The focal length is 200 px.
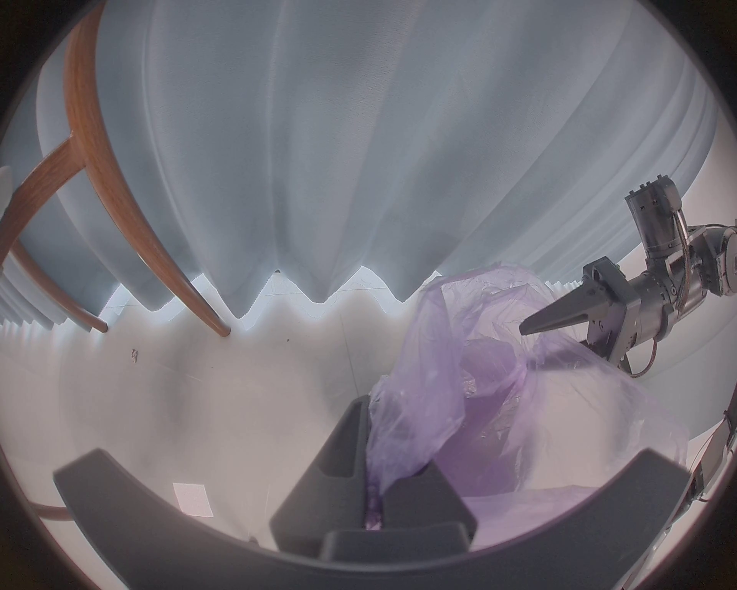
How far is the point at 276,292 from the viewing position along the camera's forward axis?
444 millimetres

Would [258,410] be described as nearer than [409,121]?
No

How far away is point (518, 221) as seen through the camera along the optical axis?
0.382 meters

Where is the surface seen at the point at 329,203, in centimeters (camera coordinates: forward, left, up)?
(24.0, 5.0, 11.9)

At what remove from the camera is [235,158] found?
7.34 inches

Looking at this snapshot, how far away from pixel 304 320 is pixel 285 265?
128 millimetres

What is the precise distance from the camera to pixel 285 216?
0.305 metres

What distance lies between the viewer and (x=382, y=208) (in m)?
0.361

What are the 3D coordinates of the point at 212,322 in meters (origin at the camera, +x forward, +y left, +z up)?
(0.293, 0.275, -0.047)

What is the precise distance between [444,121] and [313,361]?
48.2cm

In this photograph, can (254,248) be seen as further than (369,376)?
No

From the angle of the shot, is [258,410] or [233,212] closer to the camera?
[233,212]

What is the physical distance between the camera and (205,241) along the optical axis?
0.221m

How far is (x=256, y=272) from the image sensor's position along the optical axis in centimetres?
35.9

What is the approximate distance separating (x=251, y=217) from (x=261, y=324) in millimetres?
225

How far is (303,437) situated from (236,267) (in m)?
0.330

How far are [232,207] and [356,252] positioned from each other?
0.797 feet

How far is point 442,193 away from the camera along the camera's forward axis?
29.5 cm

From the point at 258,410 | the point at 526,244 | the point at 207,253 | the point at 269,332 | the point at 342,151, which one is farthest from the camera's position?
the point at 526,244

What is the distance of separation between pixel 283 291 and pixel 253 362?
177mm

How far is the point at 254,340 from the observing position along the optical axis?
1.224 feet

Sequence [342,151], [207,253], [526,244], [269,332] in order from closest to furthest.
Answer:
[342,151] → [207,253] → [269,332] → [526,244]

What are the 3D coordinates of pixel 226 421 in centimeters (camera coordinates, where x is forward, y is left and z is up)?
(27.9, 26.2, -23.3)
